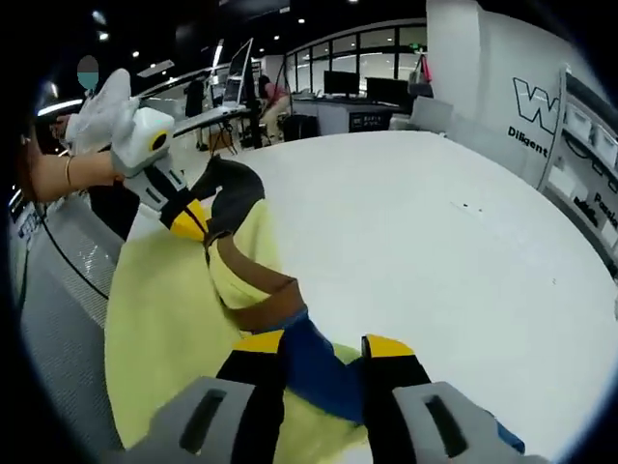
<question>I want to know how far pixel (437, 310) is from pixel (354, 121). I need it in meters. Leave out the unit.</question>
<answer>2.142</answer>
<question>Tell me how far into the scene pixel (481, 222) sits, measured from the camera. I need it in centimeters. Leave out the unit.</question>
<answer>26.4</answer>
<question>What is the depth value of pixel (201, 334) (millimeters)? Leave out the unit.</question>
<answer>150</answer>
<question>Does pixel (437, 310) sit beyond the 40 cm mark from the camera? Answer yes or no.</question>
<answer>no</answer>
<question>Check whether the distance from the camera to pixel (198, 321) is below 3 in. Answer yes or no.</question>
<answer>no</answer>
